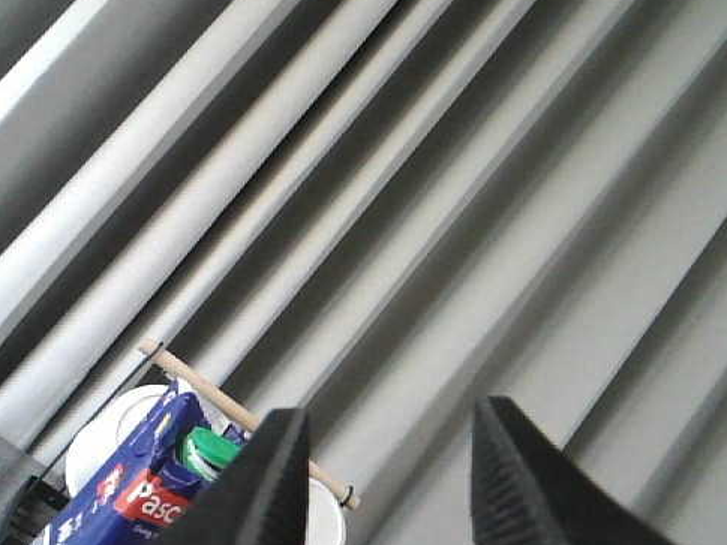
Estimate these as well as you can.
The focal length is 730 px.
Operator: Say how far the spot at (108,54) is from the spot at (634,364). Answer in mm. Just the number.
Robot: 725
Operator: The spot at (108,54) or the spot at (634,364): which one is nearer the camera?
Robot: spot at (108,54)
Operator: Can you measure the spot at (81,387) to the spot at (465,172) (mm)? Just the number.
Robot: 473
